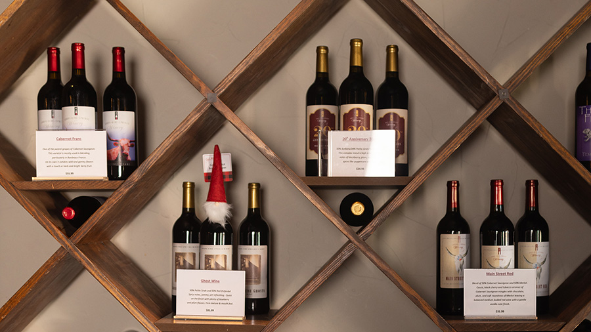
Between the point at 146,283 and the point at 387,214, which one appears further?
the point at 146,283

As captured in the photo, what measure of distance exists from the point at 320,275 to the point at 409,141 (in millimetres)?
481

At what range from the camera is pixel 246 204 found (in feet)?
4.58

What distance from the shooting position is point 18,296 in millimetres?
1212

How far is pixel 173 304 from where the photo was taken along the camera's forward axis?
1.27m

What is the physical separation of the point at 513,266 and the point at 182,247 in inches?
33.2

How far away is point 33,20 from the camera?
1.27 meters

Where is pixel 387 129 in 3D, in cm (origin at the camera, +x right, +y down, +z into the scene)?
(23, -9, 121)

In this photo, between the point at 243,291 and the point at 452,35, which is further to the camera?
the point at 452,35

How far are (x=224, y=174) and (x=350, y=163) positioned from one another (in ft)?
1.25

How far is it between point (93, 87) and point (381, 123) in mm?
806

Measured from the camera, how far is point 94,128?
1239mm

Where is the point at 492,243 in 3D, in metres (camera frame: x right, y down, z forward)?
(0.52, 0.21, 1.28)

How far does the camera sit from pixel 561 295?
1.32 meters

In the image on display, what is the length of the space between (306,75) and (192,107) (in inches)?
13.7

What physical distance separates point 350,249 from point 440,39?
1.78 ft

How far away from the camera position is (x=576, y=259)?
4.48ft

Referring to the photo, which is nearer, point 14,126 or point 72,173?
point 72,173

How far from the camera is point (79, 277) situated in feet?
4.71

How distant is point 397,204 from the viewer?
1.15 m

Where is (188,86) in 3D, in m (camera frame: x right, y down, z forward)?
(-0.31, -0.24, 1.42)
